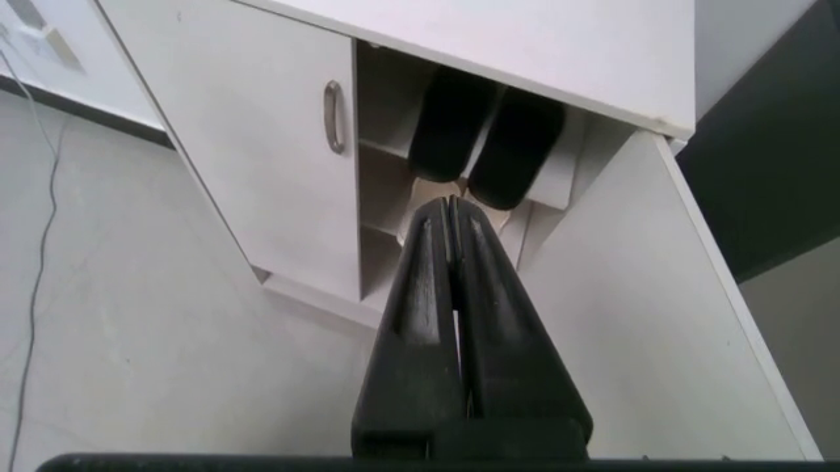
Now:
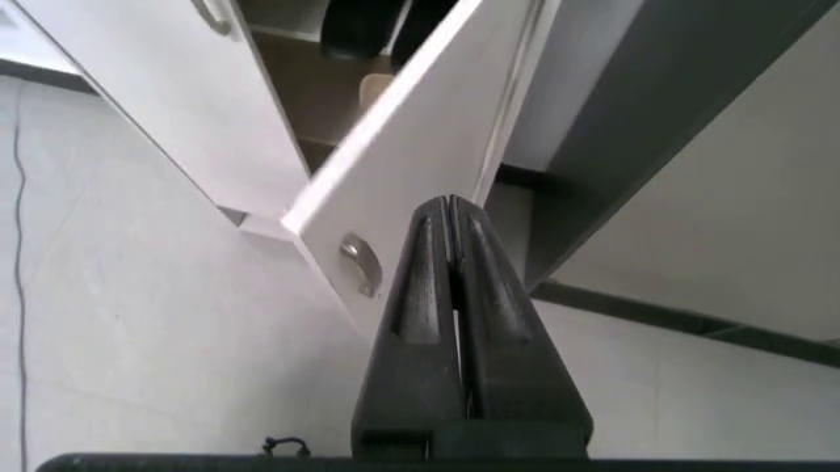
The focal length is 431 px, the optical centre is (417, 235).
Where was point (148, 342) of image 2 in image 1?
[157, 391]
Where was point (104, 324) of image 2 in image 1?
[113, 367]
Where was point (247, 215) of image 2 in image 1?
[270, 275]
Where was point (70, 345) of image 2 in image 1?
[75, 386]
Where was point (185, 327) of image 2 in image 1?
[196, 378]
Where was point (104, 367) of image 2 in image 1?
[107, 413]
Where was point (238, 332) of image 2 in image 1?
[249, 389]
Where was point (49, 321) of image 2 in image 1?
[57, 359]
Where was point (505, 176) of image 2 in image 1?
hidden
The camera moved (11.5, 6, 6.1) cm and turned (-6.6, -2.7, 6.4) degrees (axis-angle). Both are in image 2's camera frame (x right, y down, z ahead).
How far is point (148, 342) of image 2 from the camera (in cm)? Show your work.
Match in image 1: (157, 391)
Lens distortion: small
Without the rotation = (157, 391) rotated by (6.6, 2.7, -6.4) degrees = (208, 359)
Disparity in x = 208 - 148 = 60 px
Pixels from centre = 208 - 417 = -209 px
Depth = (focal length × move right - pixels from centre × move ahead) / disparity = (431 × 11.5 - (-209) × 6.1) / 60 = (4956.5 - (-1274.9)) / 60 = 6231.4 / 60 = 103.9 cm
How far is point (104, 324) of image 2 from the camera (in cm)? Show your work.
Match in image 1: (113, 367)
Lens distortion: small
Without the rotation = (113, 367) rotated by (6.6, 2.7, -6.4) degrees = (164, 341)
Disparity in x = 164 - 104 = 60 px
Pixels from centre = 164 - 417 = -253 px
Depth = (focal length × move right - pixels from centre × move ahead) / disparity = (431 × 11.5 - (-253) × 6.1) / 60 = (4956.5 - (-1543.3)) / 60 = 6499.8 / 60 = 108.3 cm
